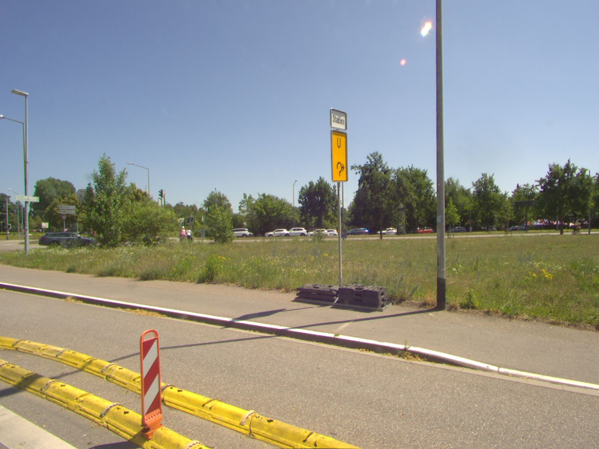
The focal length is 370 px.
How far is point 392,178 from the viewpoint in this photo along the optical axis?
151 ft

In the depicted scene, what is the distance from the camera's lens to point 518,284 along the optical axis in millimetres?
7669

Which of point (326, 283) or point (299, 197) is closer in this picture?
point (326, 283)

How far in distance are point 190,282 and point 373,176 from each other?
3716cm

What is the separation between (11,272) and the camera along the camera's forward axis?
13.7 metres

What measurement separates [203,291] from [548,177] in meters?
60.3

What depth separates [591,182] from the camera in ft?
165

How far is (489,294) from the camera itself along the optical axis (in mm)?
6820

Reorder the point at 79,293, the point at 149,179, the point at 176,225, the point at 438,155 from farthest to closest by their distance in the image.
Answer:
the point at 149,179 > the point at 176,225 > the point at 79,293 > the point at 438,155

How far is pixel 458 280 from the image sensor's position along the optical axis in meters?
9.19

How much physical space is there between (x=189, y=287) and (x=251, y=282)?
5.02 ft

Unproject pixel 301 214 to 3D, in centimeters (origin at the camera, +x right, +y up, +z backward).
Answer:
(54, 177, -7162)

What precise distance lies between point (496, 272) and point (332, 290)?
615 centimetres

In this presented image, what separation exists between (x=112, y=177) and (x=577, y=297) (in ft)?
85.2

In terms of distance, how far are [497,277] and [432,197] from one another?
217 feet

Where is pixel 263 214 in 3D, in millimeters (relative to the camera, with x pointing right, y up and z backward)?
(-7220, 1850, -74658)

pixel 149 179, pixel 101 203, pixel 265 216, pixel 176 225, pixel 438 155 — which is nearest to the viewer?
pixel 438 155

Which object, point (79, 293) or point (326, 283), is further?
point (79, 293)

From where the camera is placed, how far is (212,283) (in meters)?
9.79

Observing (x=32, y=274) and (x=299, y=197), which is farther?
(x=299, y=197)

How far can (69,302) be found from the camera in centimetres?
843

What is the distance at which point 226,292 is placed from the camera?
8.44 meters

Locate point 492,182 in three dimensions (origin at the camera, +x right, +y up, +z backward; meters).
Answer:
(41.86, 8.80, -77.95)
